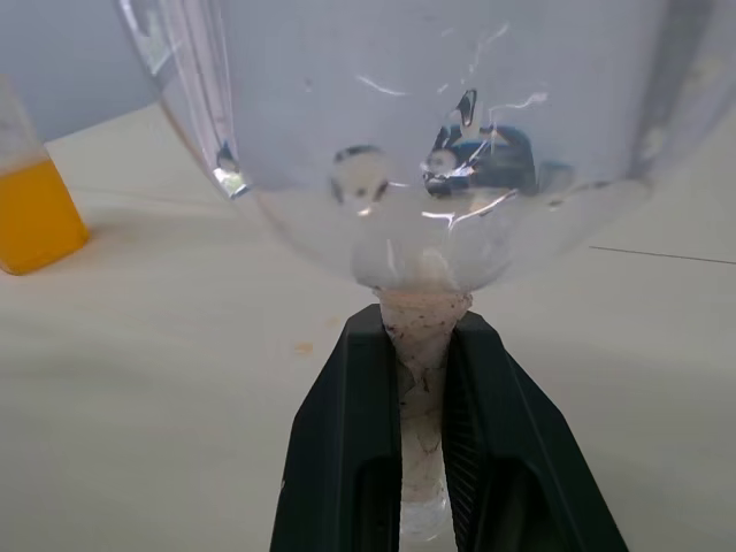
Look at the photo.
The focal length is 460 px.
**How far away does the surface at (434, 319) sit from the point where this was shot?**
7.4 centimetres

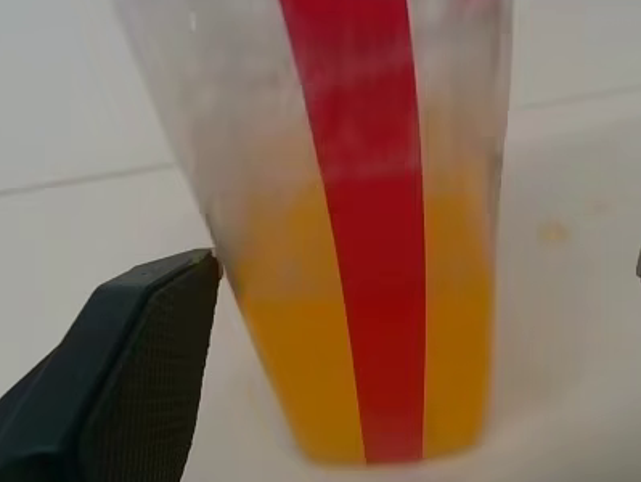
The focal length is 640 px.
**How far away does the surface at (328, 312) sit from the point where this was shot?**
9.6 centimetres

